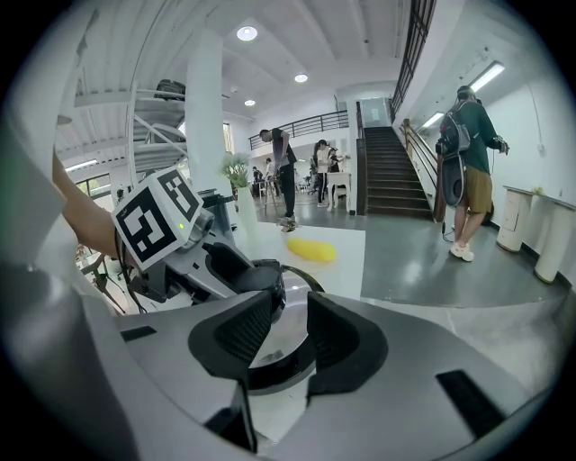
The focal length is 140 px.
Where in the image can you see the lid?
(282, 345)

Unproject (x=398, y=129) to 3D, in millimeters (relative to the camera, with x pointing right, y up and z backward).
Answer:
(3649, 3254, -3256)

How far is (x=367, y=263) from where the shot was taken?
45.26 inches

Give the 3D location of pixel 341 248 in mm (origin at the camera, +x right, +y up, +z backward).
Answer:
(168, -71, -421)

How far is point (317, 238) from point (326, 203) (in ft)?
9.751

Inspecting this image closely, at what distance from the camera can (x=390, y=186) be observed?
92.08 inches

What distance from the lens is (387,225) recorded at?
174.6cm

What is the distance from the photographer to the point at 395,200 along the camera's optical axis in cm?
211.8

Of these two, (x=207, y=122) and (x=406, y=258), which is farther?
(x=406, y=258)

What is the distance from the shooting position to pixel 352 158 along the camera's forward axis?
201.0 cm

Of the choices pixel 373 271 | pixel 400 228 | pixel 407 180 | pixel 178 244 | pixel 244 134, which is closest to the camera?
pixel 178 244

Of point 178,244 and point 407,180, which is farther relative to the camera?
point 407,180

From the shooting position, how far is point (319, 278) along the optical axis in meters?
0.302

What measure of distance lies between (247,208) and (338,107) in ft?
23.964

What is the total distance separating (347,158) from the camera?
2.228 metres

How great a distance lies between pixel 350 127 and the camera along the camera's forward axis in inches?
72.69

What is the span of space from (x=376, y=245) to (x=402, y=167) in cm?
256.0

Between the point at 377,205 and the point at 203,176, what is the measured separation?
2638 mm
